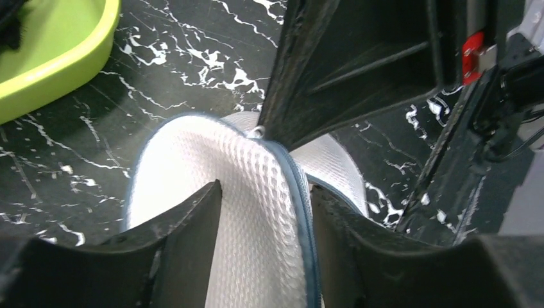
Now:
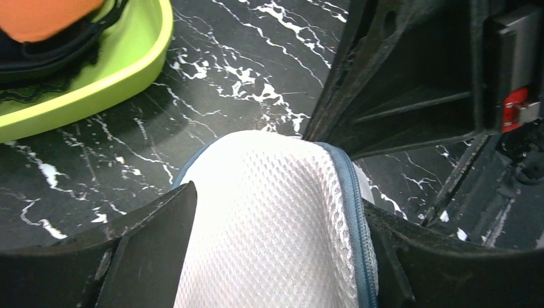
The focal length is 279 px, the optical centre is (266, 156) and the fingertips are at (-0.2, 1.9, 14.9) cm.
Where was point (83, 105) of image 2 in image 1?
[8, 104]
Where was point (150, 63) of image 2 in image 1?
[96, 46]
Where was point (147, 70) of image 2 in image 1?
[92, 55]
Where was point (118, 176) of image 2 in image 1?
[66, 190]
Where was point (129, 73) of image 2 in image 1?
[69, 60]
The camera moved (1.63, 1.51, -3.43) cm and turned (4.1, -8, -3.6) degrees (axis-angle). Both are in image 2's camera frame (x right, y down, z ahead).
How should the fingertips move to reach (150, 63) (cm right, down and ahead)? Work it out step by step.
Same point in image 1: (96, 46)
Lens distortion: small
Without the rotation = (96, 46) rotated by (-4.1, 8, 3.6) degrees = (155, 67)
Shift in x = 155 - 150 = 5 px, too small to triangulate
Depth by eye: about 23.8 cm
Right of the camera: about -10.1 cm
Down from the camera: about -8.1 cm
Offset = (right, down, depth) - fingertips = (-10.1, -8.1, 23.8) - (-0.2, 1.9, 14.9) = (-9.9, -10.0, 8.9) cm
Between the fingers? no
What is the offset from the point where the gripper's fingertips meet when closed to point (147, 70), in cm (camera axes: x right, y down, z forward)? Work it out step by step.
Same point in image 1: (92, 55)
Lens distortion: small
Without the rotation = (92, 55) rotated by (-4.1, 8, 3.6) degrees = (151, 75)
Shift in y = 75 - 70 = 5 px, too small to triangulate
Depth by eye: about 24.9 cm
Right of the camera: about -10.8 cm
Down from the camera: about -7.8 cm
Offset = (right, down, depth) - fingertips = (-10.8, -7.8, 24.9) - (-0.2, 1.9, 14.9) = (-10.6, -9.7, 10.0) cm
Between the fingers? no
